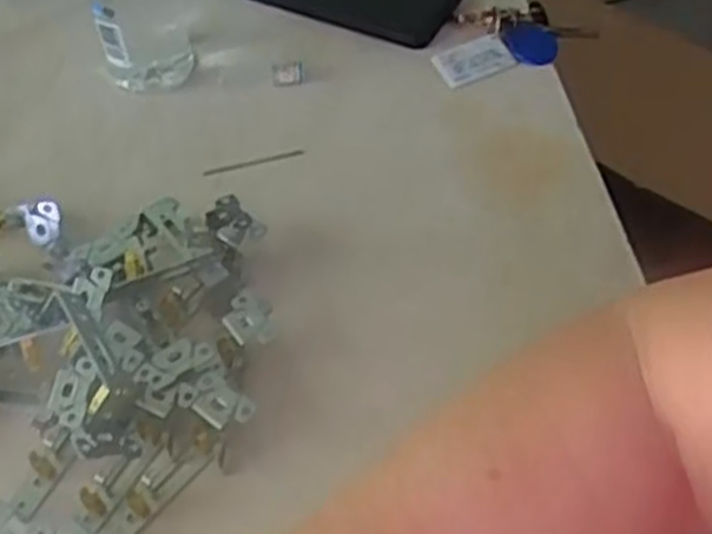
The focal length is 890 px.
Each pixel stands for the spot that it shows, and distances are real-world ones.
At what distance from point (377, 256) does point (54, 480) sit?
0.645 feet

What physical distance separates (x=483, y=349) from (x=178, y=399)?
5.78 inches

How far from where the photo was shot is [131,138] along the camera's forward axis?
552 millimetres

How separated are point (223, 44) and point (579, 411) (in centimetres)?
37.5

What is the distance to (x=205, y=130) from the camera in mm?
554

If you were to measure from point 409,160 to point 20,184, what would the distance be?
0.233 meters

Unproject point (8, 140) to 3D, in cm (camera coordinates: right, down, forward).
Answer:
(-21.3, -7.7, 54.8)

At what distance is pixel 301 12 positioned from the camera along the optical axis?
0.619 meters

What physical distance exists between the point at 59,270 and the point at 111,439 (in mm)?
113

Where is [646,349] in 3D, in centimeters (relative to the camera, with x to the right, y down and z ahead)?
(11.1, 3.1, 34.2)

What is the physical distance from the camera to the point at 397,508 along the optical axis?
0.334 meters

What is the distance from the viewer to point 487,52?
587 millimetres

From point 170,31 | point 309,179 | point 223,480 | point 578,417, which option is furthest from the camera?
point 170,31

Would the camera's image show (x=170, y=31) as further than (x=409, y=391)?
Yes

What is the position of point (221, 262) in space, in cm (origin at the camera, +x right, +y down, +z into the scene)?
(-7.1, -0.3, 46.9)

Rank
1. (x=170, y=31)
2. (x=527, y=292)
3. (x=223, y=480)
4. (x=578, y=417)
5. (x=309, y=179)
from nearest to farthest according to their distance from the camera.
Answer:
1. (x=578, y=417)
2. (x=223, y=480)
3. (x=527, y=292)
4. (x=309, y=179)
5. (x=170, y=31)

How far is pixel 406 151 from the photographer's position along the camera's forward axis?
1.753 ft

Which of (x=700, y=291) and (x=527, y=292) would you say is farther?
(x=527, y=292)

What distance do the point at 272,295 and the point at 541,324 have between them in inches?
5.51

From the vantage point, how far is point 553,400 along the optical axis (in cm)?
34.8

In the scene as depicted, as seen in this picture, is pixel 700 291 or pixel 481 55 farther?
pixel 481 55

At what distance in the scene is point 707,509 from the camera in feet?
1.187

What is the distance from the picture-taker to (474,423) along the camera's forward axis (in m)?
0.349
